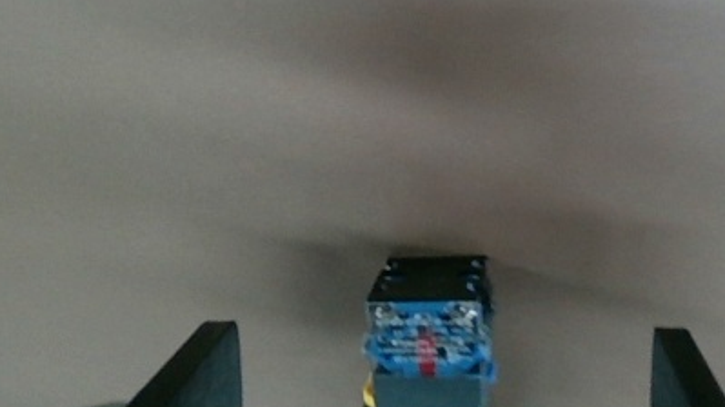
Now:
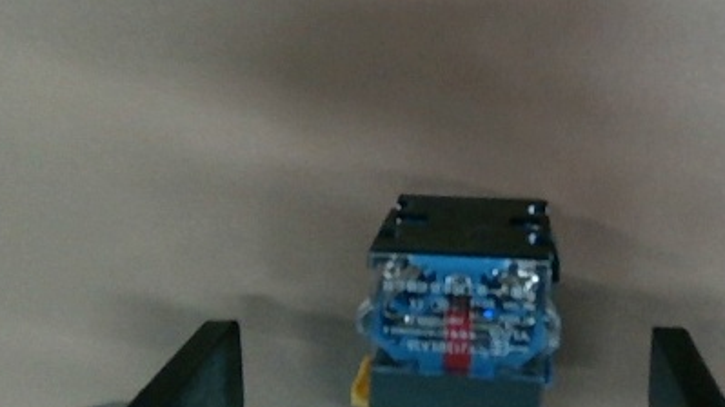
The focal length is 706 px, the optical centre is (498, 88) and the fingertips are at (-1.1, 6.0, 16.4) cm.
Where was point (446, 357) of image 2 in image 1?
[420, 366]
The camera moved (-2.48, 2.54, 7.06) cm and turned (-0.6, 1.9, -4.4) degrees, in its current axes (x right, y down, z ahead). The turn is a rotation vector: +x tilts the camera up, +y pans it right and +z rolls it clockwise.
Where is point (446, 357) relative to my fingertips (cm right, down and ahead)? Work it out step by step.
Same point in image 1: (420, 366)
Lens distortion: small
Without the rotation = (420, 366) rotated by (0.6, -1.9, 4.4) degrees = (376, 351)
Disparity in x = 376 - 446 = -70 px
Pixels from centre = 376 - 498 = -122 px
Depth = (focal length × move right - pixels from centre × move ahead) / disparity = (706 × (-2.48) - (-122) × 7.06) / (-70) = (-1750.88 - (-861.32)) / (-70) = -889.56 / (-70) = 12.7 cm
Right of the camera = (x - centre x) × depth / focal length = (446 - 498) × 12.7 / 706 = -0.9 cm
Down from the camera = (y - centre y) × depth / focal length = (357 - 88) × 12.7 / 706 = 4.8 cm
From the fingertips = (right, down, depth) - fingertips = (-0.9, 4.8, 12.7) - (-1.1, 6.0, 16.4) = (0.2, -1.2, -3.7) cm
Between the fingers? maybe
